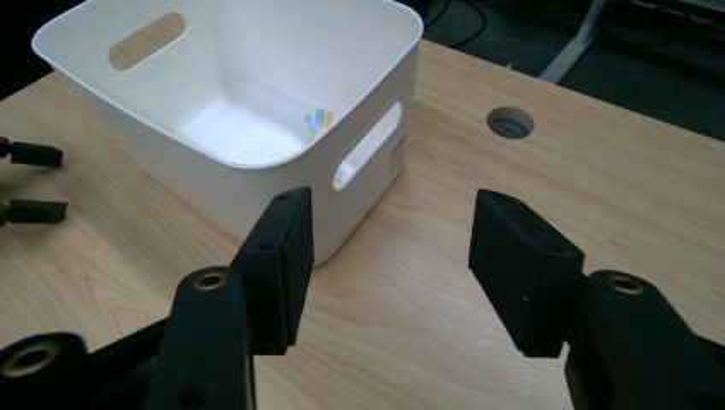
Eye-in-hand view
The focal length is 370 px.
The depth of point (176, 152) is 22.6 centimeters.
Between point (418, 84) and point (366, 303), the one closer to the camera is point (366, 303).
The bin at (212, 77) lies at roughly 42.2 centimeters from the camera.
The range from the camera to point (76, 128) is 43.4 centimeters.
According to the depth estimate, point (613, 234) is 32.2 centimeters from the camera.
